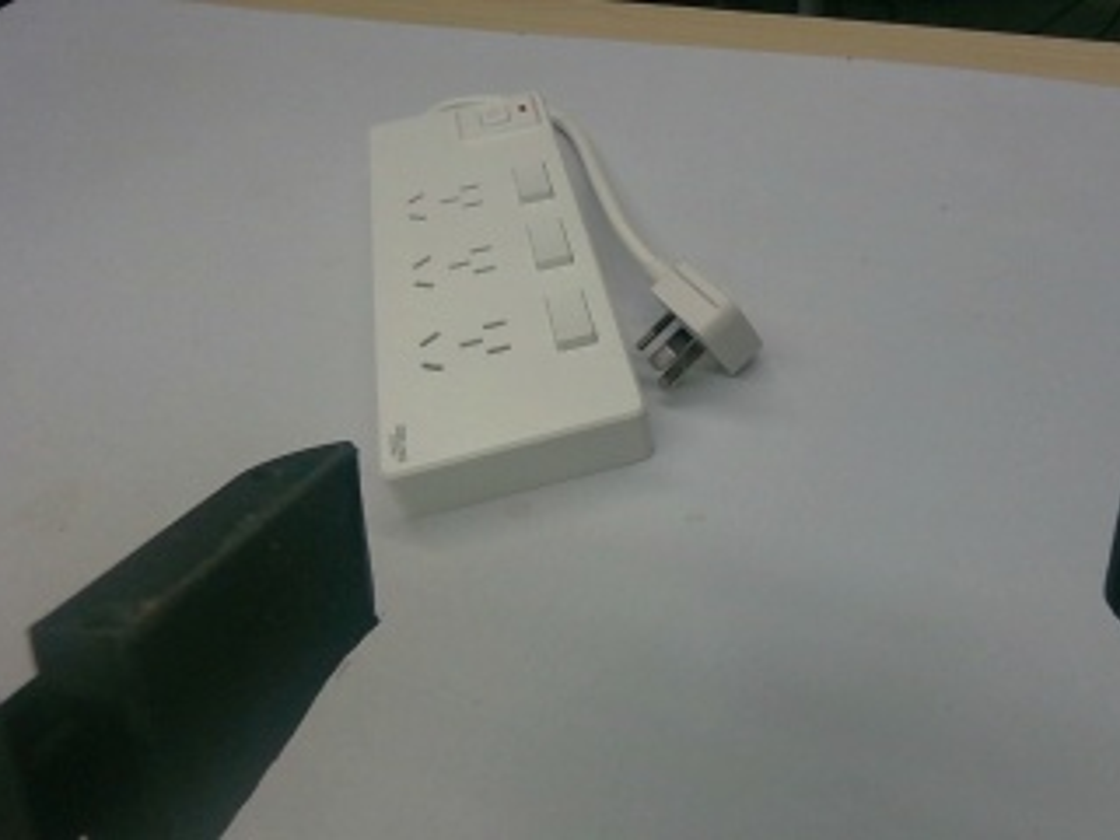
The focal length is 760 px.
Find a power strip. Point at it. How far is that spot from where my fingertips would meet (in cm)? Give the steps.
Where the fingertips would meet: pixel (723, 463), depth ≈ 11.2 cm
Power strip: pixel (509, 390), depth ≈ 25.1 cm
Ahead = object depth − fingertip depth = 25.1 − 11.2 = 13.9 cm
Right of the fingertips ≈ -6.0 cm
Down from the fingertips ≈ -1.6 cm
Straight-line distance = √(ahead² + right² + down²) = √(13.9² + (-6.0)² + (-1.6)²) = 15.2 cm
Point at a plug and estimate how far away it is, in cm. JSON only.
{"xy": [705, 327], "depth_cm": 25.4}
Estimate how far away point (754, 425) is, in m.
0.266
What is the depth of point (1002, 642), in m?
0.212
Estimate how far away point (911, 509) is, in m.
0.240
